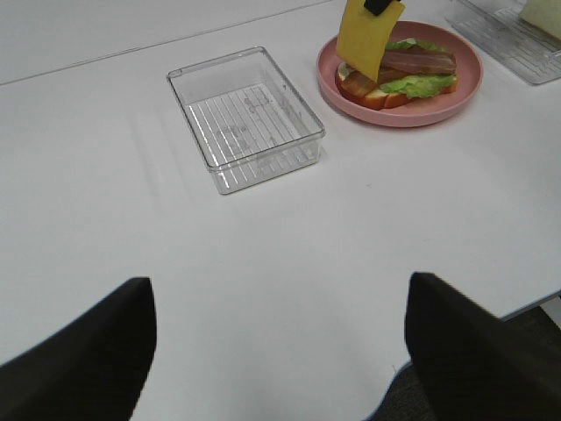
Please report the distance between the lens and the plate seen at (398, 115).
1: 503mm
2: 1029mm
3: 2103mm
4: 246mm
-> 1
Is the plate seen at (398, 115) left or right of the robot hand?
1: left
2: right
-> 2
